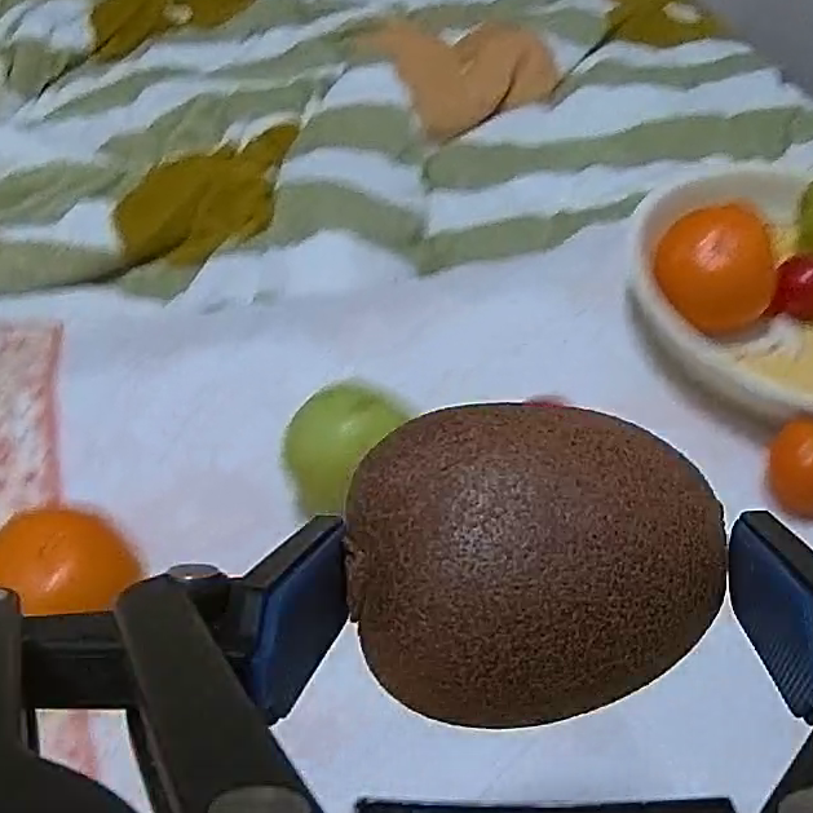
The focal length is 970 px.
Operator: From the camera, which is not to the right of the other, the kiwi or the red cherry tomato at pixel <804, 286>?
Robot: the kiwi
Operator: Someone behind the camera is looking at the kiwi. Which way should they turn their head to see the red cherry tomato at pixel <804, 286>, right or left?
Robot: right
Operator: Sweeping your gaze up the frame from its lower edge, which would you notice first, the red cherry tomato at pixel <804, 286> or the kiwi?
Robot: the kiwi
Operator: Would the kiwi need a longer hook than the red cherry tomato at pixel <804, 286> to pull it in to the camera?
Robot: no
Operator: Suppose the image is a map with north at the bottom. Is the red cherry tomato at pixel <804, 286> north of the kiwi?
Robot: no
